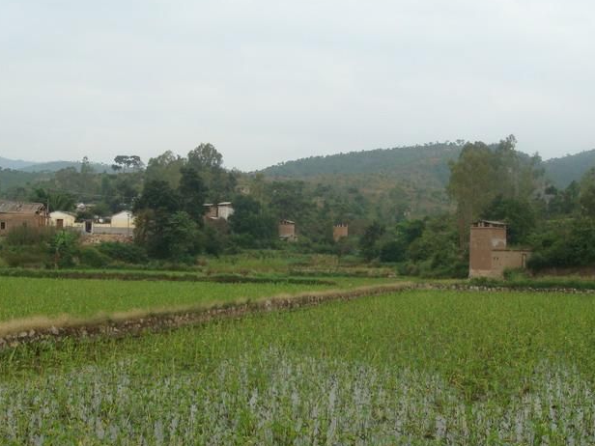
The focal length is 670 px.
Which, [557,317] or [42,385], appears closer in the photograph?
[42,385]

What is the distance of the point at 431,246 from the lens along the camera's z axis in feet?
135

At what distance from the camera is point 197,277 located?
31.9 m

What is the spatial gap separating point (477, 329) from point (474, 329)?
7cm

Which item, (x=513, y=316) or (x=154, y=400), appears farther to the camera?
(x=513, y=316)

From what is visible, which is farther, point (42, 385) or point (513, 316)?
point (513, 316)

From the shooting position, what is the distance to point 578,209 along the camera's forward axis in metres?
42.5

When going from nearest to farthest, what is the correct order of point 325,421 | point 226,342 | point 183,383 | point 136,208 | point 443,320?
point 325,421 → point 183,383 → point 226,342 → point 443,320 → point 136,208

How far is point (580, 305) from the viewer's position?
22.0 meters

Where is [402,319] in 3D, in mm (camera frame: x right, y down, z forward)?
(2754, 2525, 17364)

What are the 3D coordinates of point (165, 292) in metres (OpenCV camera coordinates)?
(-4.60, 2.41, 23.34)

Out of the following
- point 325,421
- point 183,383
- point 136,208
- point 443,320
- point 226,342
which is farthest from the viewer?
point 136,208

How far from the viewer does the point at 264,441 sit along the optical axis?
21.6ft

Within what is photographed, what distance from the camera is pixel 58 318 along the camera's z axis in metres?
13.6

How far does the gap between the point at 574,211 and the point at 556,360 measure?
1473 inches

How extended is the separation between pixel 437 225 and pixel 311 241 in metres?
13.5

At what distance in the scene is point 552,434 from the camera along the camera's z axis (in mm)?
6564

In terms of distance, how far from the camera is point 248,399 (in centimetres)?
831

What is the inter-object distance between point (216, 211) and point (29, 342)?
45.5m

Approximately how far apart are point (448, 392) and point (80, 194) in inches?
2715

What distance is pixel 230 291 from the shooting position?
80.7ft

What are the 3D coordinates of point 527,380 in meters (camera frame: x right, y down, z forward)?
(3.43, 2.35, 9.79)

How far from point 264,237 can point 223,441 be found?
4706 cm
